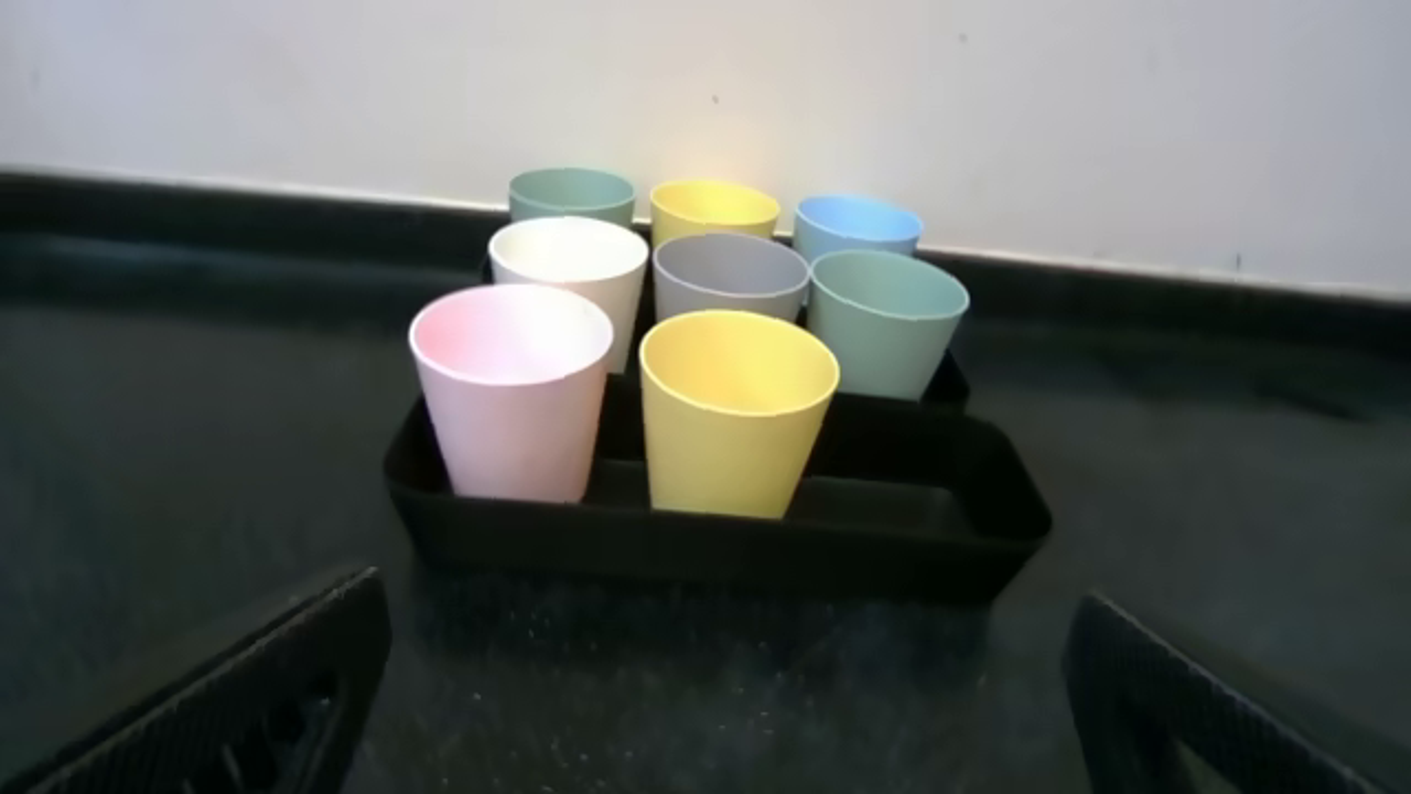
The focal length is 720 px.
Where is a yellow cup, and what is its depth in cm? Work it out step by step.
Pixel: (737, 367)
Endpoints: (739, 312), (739, 514)
Apparent span = 514 - 312 = 202 px
Real span: about 8.2 cm
Distance = focal length * real span / apparent span = 720 * 8.2 / 202 = 29.2 cm
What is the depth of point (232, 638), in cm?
7.4
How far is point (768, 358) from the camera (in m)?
0.294
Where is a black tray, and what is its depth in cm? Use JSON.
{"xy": [957, 497], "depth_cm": 34.7}
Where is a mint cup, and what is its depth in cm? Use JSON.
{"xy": [878, 279], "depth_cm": 37.3}
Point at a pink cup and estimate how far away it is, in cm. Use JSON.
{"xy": [512, 342], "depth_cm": 30.4}
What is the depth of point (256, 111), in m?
0.457
